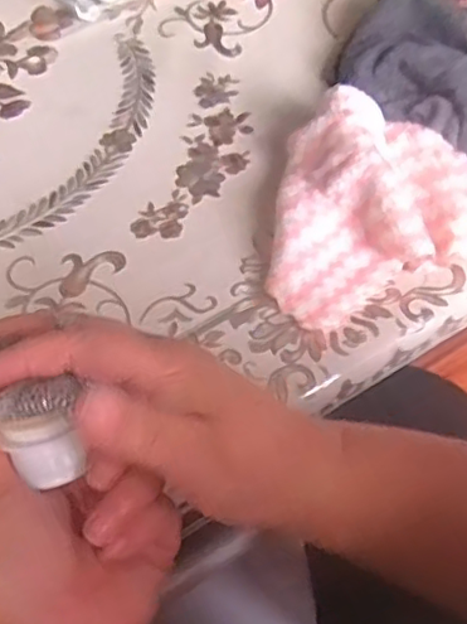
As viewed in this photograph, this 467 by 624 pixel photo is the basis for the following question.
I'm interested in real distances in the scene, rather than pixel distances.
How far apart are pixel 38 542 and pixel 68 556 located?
0.044ft

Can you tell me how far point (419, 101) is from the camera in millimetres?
553

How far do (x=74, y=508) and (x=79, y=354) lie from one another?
0.249 ft

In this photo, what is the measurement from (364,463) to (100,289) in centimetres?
23.5

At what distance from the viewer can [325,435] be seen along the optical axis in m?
0.293

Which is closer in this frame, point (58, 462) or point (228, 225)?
point (58, 462)

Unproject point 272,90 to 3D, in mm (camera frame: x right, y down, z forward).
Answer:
(29, -169, 575)

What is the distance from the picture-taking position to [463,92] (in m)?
0.544

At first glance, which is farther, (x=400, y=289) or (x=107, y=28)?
(x=107, y=28)

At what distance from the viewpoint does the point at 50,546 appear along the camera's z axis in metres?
0.271

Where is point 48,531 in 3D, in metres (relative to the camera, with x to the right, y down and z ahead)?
(-0.074, 0.088, 0.275)

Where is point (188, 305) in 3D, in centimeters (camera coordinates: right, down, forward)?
(-3.0, -0.4, 46.2)

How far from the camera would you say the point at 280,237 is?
1.543 ft

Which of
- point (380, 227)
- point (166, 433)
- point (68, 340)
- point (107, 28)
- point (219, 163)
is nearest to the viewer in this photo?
point (166, 433)

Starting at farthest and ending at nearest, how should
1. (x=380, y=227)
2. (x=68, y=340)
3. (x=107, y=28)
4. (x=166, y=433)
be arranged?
(x=107, y=28), (x=380, y=227), (x=68, y=340), (x=166, y=433)

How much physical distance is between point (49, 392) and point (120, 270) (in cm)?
21.0

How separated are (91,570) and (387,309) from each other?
10.54 inches

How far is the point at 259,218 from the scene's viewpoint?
0.504 metres

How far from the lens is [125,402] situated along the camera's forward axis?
240mm

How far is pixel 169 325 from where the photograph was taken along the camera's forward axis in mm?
452

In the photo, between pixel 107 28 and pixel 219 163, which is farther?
pixel 107 28

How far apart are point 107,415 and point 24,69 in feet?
1.407

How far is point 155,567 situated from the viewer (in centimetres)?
30.4
